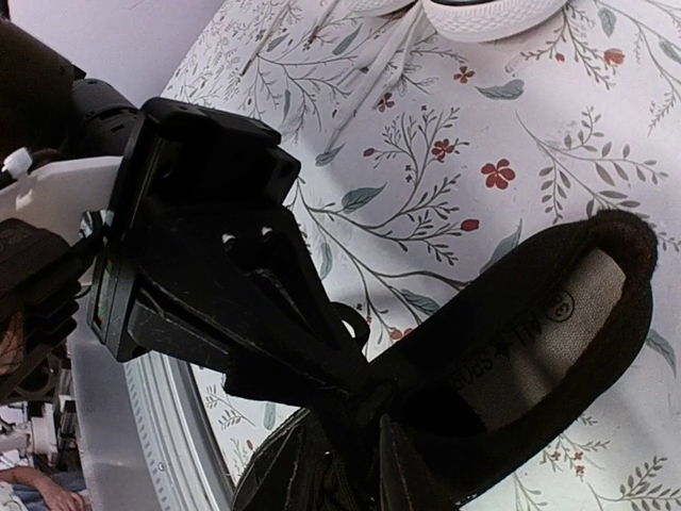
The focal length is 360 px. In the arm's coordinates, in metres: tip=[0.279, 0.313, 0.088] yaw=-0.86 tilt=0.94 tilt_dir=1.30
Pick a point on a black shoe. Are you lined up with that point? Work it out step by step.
Black shoe: pixel (464, 399)
Where the gripper would land if lowered straight down: (452, 402)
Gap right in the image ≈ 0.015 m
Gap up in the image ≈ 0.005 m
Image right, in the arm's axes = (cos(yaw), sin(yaw)) = (cos(-0.86), sin(-0.86)) = (0.652, -0.758)
Image up, in the arm's axes = (-sin(yaw), cos(yaw)) = (0.758, 0.652)
Move = gap right × image right + gap up × image up = 0.015 × (0.652, -0.758) + 0.005 × (0.758, 0.652) = (0.014, -0.008) m
Goal = tip + move = (0.279, 0.313) + (0.014, -0.008) = (0.293, 0.305) m
Distance to move = √(0.014² + (-0.008)²) = 0.016 m
Lined up (within 0.02 m)? 0.016 < 0.02, so yes
